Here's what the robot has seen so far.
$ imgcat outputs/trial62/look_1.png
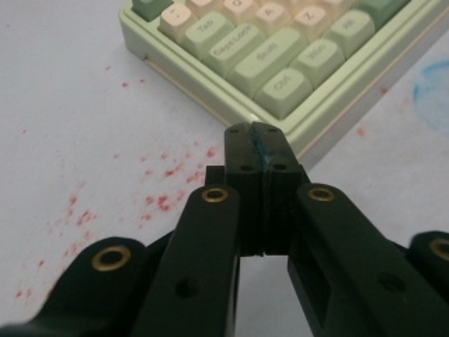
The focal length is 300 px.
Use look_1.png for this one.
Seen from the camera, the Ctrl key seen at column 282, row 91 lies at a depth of 13.4 cm.
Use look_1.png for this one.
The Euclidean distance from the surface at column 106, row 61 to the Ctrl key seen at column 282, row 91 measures 14.1 cm.
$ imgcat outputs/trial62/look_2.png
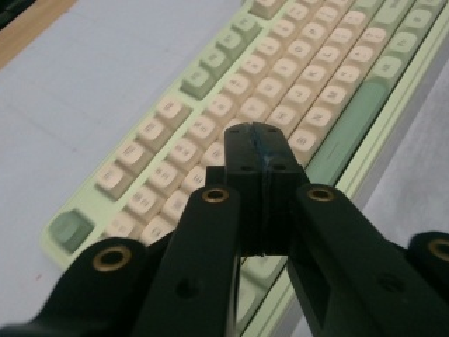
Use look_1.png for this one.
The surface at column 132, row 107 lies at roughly 18.9 cm from the camera.
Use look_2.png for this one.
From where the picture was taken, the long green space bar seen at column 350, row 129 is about 17.7 cm away.
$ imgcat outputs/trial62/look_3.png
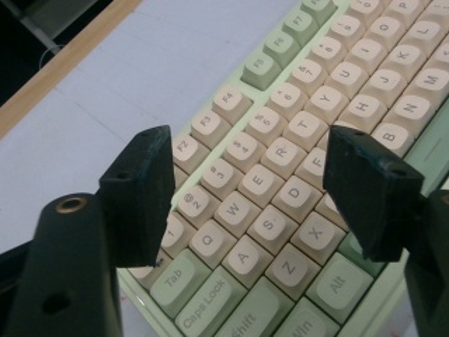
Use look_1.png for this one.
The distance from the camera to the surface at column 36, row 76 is 22.2 cm.
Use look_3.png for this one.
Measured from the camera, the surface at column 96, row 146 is 25.5 cm away.
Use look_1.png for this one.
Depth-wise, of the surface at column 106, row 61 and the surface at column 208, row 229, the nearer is the surface at column 208, row 229.
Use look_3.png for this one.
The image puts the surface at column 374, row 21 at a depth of 17.1 cm.
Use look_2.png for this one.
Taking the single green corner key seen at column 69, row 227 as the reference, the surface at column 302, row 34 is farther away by 4.0 cm.
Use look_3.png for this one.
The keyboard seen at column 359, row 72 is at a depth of 15.9 cm.
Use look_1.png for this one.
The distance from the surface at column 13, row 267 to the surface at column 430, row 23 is 25.4 cm.
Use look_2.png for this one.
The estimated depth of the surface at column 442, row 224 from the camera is 16.8 cm.
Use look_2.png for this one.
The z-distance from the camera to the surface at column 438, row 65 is 21.3 cm.
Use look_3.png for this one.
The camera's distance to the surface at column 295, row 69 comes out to 17.1 cm.
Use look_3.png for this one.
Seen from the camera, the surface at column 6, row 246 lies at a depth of 23.6 cm.
